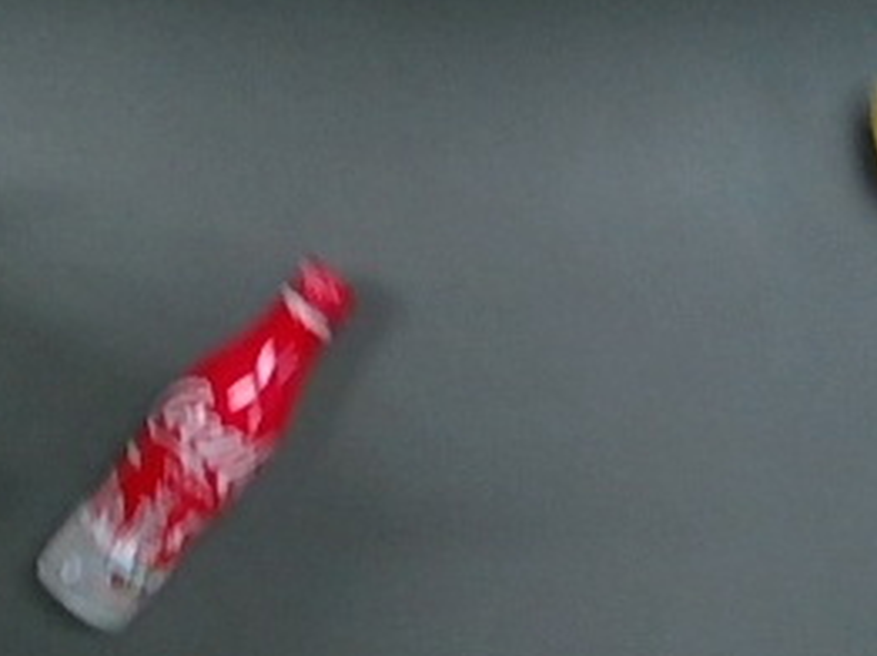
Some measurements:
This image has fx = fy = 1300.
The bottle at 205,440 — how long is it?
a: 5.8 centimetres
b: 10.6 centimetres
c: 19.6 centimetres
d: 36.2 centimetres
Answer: c: 19.6 centimetres
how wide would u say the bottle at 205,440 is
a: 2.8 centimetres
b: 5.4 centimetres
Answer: b: 5.4 centimetres
